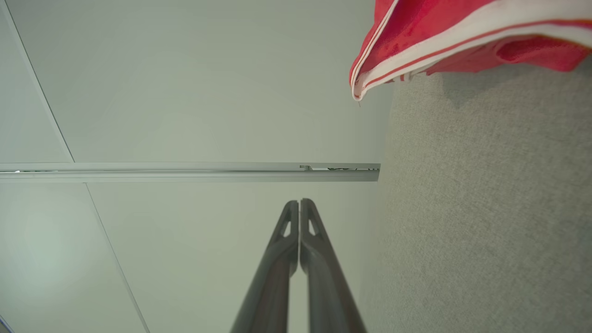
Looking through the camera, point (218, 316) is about 40.2in away.
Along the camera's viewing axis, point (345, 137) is 27.3in out.
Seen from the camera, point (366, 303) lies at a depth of 17.7in.
